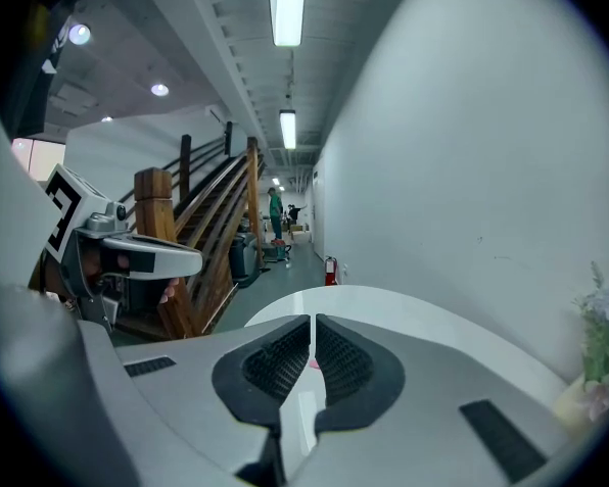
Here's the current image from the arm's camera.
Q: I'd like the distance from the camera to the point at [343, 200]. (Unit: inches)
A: 63.2 inches
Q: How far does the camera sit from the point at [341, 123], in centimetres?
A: 144.6 centimetres
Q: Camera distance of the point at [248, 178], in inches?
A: 97.3 inches
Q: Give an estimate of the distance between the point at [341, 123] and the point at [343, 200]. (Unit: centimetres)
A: 91.2 centimetres
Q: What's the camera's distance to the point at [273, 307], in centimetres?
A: 45.8 centimetres
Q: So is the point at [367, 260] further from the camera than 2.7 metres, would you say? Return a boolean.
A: false
